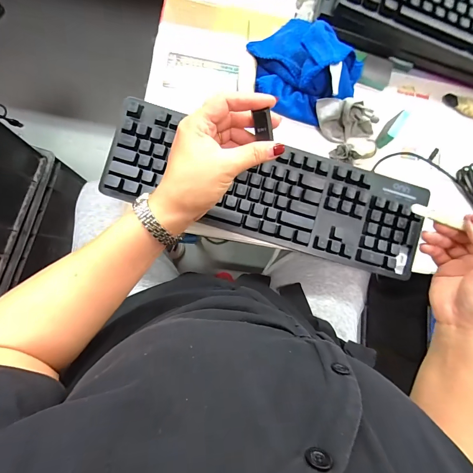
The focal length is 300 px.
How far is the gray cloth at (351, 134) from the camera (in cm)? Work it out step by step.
Opposite edges: (349, 98), (349, 163)
Real span ≈ 9.2 cm
Span in pixels = 163 − 98 = 65 px
Depth = focal length × real span ÷ span in pixels = 300 × 9.2 ÷ 65 = 42.5 cm
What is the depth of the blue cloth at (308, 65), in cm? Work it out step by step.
Opposite edges: (246, 44), (317, 126)
Real span ≈ 15.0 cm
Span in pixels = √((317 − 246)² + (126 − 44)²) = 108 px
Depth = focal length × real span ÷ span in pixels = 300 × 15.0 ÷ 108 = 41.7 cm
